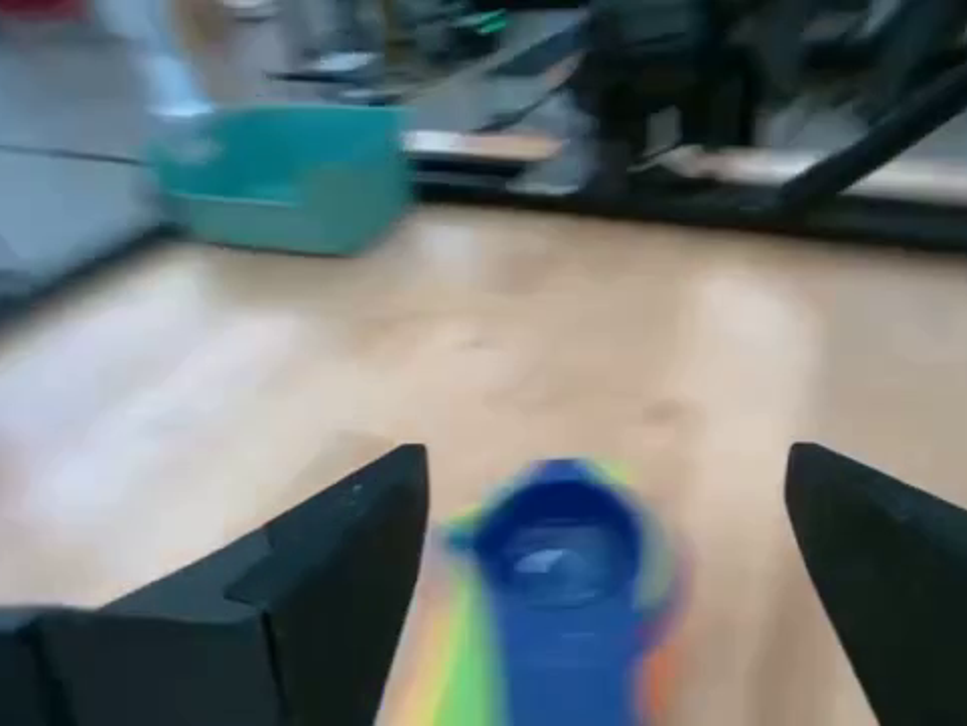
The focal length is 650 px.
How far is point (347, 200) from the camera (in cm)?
49.0
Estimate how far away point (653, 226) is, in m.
0.538
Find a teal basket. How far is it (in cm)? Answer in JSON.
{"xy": [244, 174], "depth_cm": 61.8}
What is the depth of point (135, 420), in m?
0.382
